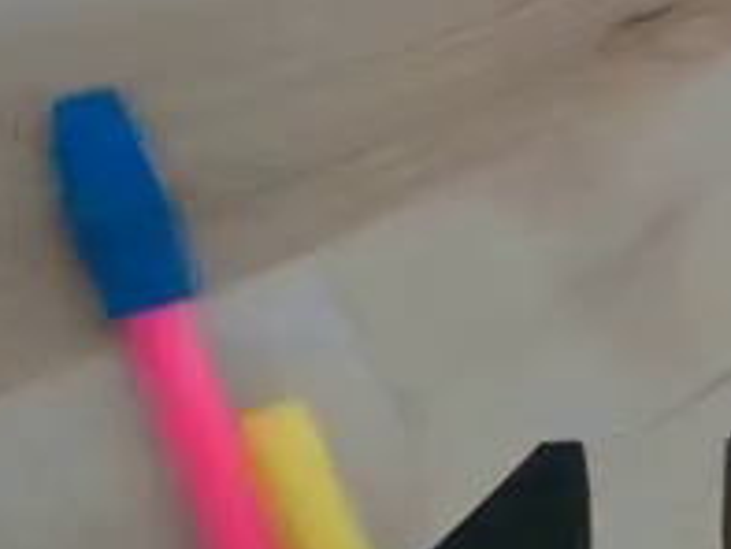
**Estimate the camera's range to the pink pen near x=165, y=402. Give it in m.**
Somewhere near 0.14 m.

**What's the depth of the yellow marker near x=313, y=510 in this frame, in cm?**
Roughly 14 cm from the viewpoint.

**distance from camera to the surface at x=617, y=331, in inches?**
It's 7 in away.

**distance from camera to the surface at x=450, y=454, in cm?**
Looks like 16 cm.

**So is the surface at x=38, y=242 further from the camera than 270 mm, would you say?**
no

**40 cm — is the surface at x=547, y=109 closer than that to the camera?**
yes

